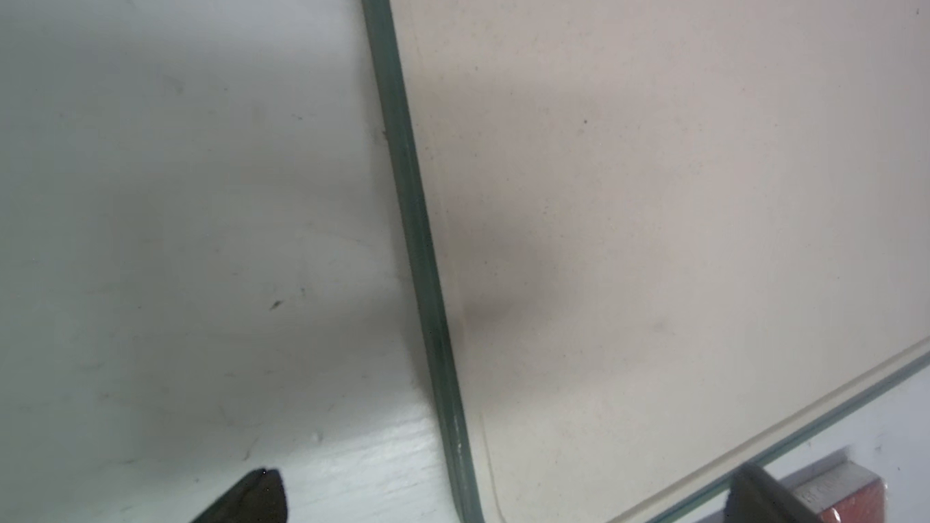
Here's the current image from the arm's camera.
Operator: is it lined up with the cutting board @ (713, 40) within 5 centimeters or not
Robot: No.
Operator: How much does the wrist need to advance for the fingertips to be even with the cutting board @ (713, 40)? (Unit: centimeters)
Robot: 11 centimeters.
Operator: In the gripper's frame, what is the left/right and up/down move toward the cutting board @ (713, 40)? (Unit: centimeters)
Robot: Right by 7 centimeters; up by 7 centimeters.
